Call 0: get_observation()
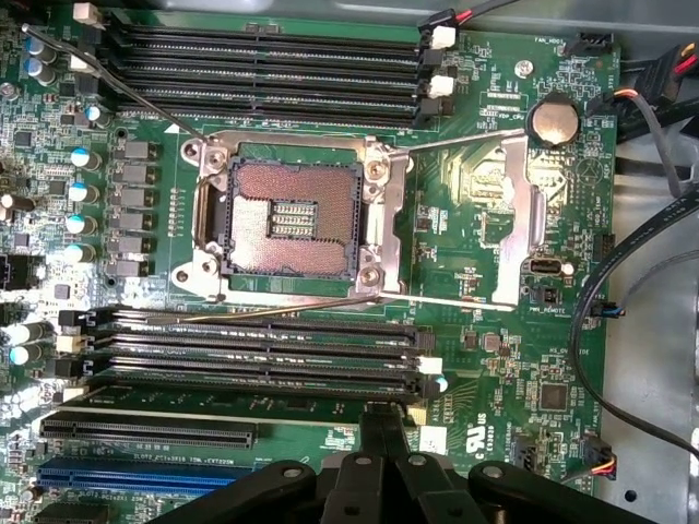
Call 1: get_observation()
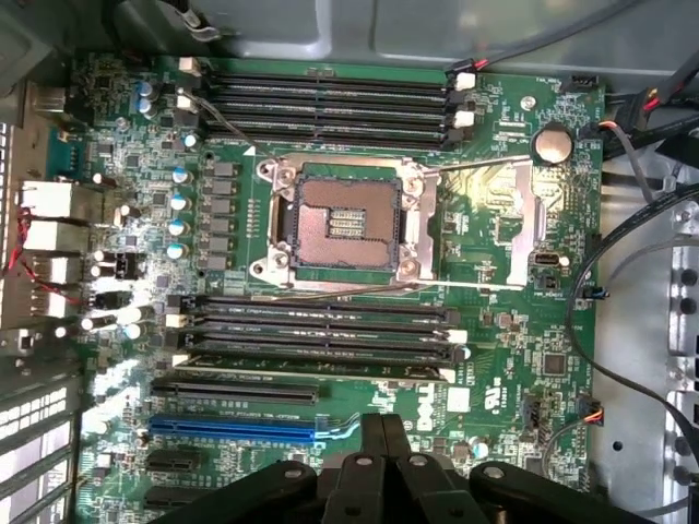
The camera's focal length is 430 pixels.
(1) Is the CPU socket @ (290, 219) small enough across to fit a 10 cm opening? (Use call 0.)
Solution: Yes
